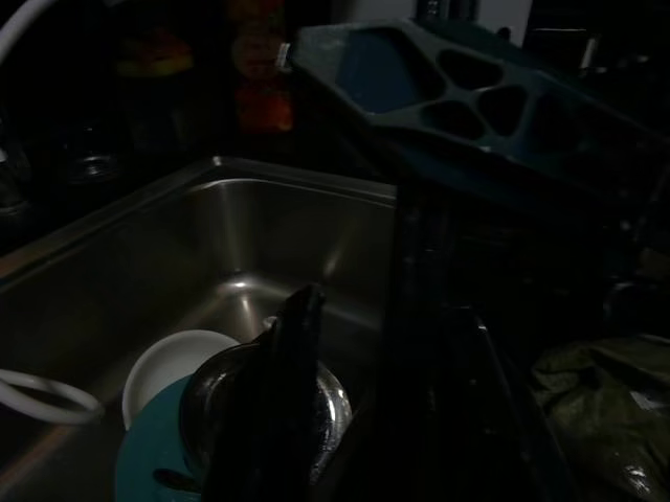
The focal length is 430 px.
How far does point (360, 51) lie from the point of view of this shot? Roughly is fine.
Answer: The camera is 7 centimetres from point (360, 51).
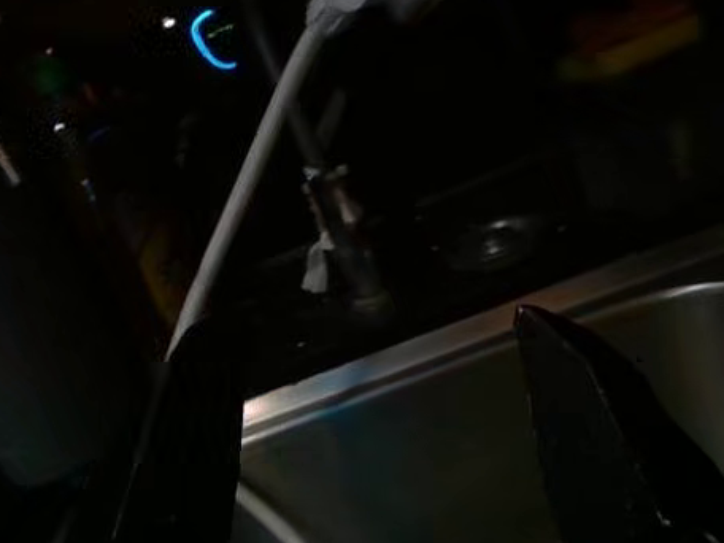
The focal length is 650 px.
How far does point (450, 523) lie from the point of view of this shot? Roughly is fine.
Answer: The camera is 46 centimetres from point (450, 523).
